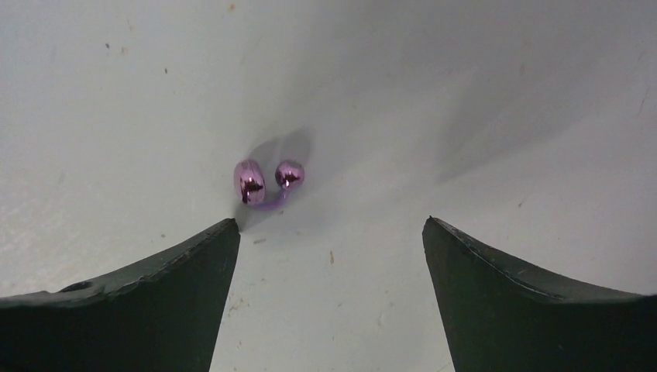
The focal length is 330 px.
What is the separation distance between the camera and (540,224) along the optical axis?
190 millimetres

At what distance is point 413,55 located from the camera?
14.2cm

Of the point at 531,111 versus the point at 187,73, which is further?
the point at 531,111

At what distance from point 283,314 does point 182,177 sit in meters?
0.088

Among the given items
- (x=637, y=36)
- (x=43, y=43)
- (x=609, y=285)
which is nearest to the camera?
(x=43, y=43)

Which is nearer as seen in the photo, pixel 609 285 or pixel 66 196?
pixel 66 196

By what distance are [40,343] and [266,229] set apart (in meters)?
0.105

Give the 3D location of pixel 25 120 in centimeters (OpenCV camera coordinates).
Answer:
(-11.3, -2.5, 12.1)

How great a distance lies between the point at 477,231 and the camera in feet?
0.598

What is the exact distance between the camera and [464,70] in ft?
0.490

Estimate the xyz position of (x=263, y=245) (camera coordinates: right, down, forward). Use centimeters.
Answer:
(-3.2, 2.7, 15.9)

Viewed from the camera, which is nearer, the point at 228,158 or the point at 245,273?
the point at 228,158

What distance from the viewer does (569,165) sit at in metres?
0.180

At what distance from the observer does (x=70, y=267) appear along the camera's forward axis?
0.471ft

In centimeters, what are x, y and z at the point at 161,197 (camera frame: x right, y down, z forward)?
(-7.2, 0.4, 14.1)

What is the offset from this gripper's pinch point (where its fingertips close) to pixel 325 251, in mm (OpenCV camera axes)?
(-2, 15, 18)

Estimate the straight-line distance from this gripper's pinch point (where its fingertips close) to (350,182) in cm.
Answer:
2.3

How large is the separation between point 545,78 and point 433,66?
2.37 inches

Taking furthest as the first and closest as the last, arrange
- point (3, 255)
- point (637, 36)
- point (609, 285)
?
1. point (609, 285)
2. point (637, 36)
3. point (3, 255)

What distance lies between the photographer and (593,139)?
7.00 inches

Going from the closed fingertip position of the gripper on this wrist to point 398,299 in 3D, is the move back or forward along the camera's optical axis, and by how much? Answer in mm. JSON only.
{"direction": "forward", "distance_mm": 38}

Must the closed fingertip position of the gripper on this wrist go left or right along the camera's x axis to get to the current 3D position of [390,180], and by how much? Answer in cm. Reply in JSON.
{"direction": "right", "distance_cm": 2.9}

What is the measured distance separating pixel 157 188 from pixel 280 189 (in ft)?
0.168

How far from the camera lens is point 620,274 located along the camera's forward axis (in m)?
0.220

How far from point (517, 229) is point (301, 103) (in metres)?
0.140

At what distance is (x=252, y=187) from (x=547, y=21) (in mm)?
151

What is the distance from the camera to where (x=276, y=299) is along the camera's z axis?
17.1 centimetres
